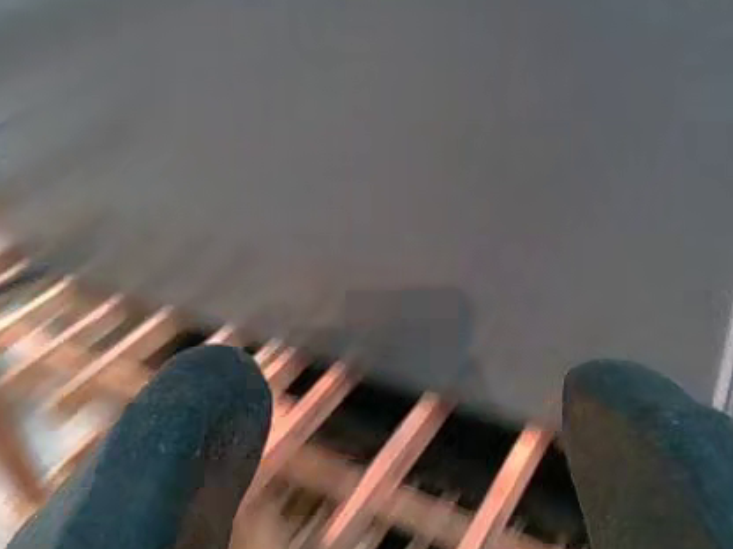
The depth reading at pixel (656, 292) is 8.7 inches.
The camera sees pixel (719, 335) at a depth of 8.6 inches.
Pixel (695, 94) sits 7.3 inches from the camera.
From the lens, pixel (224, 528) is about 3.1 inches away.
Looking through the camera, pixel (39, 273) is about 17.7 inches away.
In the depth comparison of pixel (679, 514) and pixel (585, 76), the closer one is pixel (679, 514).
